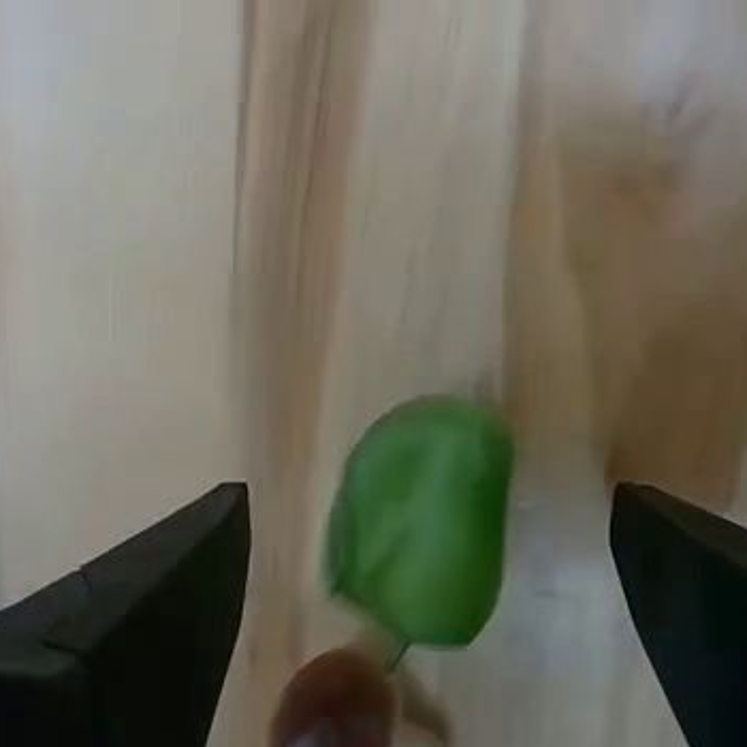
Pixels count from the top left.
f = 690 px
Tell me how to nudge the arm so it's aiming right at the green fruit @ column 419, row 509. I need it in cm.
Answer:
Shift it 0.3 cm left and 0.5 cm up.
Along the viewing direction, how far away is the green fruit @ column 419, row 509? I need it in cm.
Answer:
The depth is 10.0 cm.
